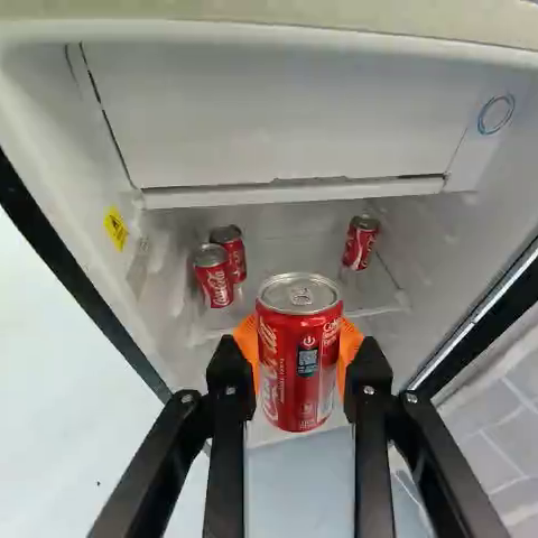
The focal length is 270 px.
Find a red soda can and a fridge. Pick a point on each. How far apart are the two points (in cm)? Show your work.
Red soda can: pixel (210, 260), depth ~ 41.3 cm
Fridge: pixel (484, 126), depth ~ 27.5 cm
Gap across the image ~ 35.5 cm
Depth gap = 41.3 - 27.5 = 13.8 cm
Total distance = sqrt(gap across the image**2 + depth gap**2) = sqrt(35.5**2 + 13.8**2) = 38.1 cm
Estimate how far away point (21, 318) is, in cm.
84.0
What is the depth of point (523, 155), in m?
0.27
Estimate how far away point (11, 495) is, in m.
0.54
